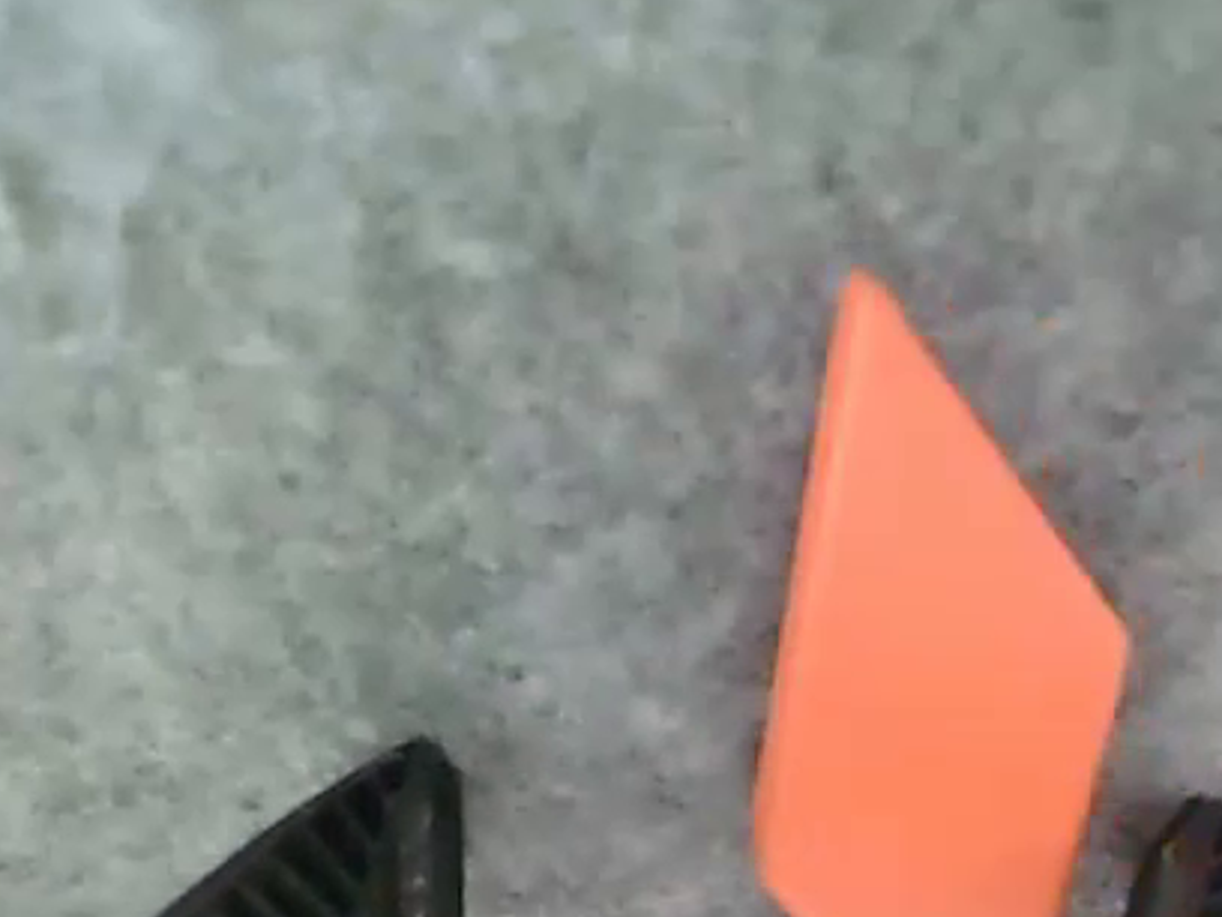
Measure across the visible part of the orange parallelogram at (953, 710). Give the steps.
True span ≈ 2.9 cm
Edge pixels: (774, 680), (1110, 737)
Span in the image = √((1110 − 774)² + (737 − 680)²) = 341 px
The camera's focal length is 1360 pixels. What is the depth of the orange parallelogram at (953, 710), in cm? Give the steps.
Distance = focal length × true span / span in the image = 1360 × 2.9 / 341 = 11.6 cm
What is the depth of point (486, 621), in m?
0.116
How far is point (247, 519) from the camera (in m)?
0.114
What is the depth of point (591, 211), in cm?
10.3
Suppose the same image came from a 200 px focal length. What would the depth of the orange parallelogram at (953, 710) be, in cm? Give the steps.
Distance = focal length × true span / span in the image = 200 × 2.9 / 341 = 1.7 cm
